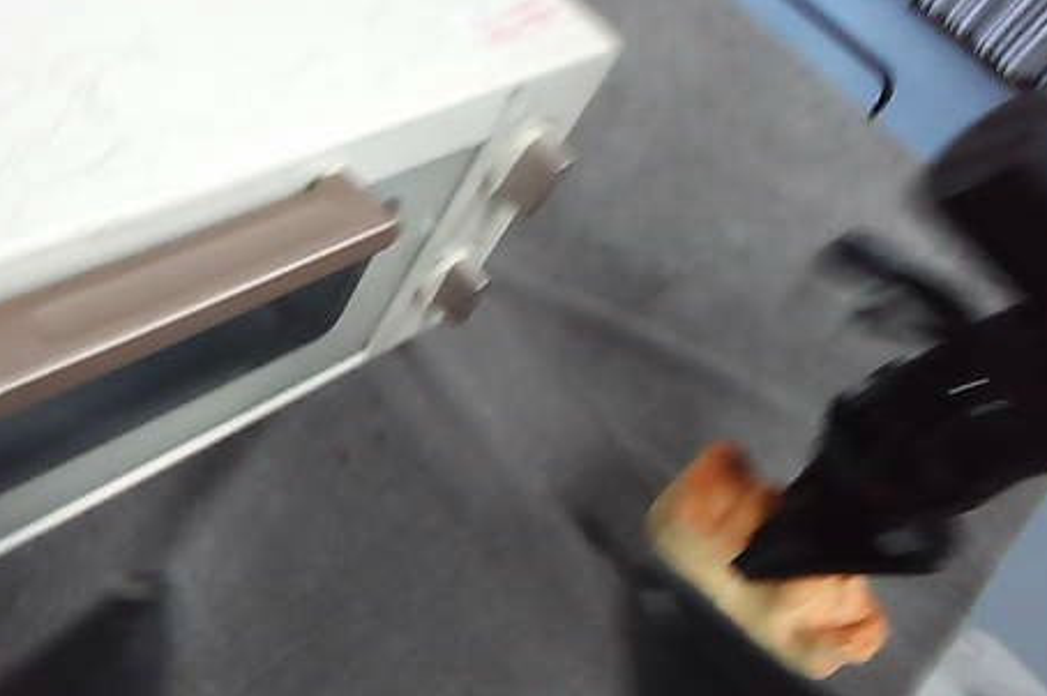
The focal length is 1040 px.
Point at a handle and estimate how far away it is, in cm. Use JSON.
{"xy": [162, 291], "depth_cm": 26.6}
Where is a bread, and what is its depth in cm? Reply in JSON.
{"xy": [815, 618], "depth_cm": 45.7}
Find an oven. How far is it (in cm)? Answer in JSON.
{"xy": [56, 93], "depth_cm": 27.7}
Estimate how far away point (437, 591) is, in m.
0.466
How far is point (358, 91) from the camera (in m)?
0.323
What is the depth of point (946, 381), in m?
0.389
